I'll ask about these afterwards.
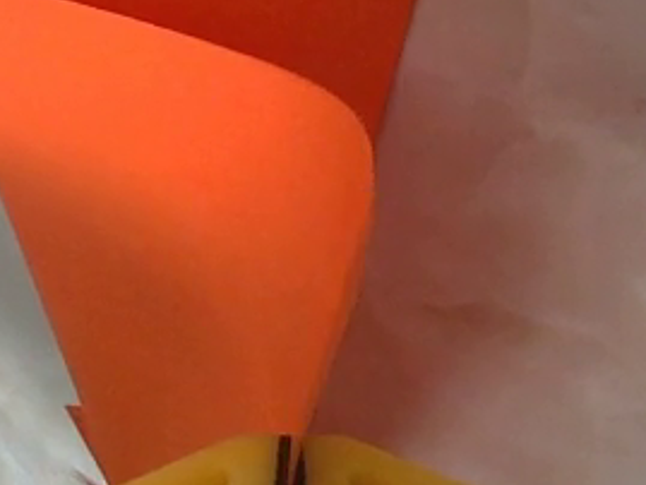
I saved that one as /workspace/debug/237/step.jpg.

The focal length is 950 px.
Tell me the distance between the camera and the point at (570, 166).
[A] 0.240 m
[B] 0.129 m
[B]
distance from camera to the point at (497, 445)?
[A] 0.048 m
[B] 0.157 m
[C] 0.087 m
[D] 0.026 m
[B]
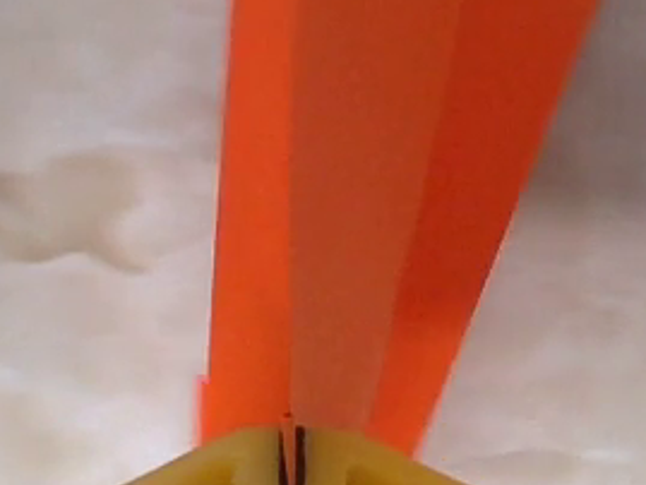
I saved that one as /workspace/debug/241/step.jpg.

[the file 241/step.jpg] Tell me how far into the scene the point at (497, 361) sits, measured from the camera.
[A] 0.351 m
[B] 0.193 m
[B]
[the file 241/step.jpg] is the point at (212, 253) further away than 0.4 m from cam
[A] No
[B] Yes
[A]
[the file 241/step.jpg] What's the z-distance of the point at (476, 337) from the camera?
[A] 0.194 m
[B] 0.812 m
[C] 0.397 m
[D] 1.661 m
[A]
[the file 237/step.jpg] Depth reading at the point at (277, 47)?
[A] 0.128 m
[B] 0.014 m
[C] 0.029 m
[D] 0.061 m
[A]
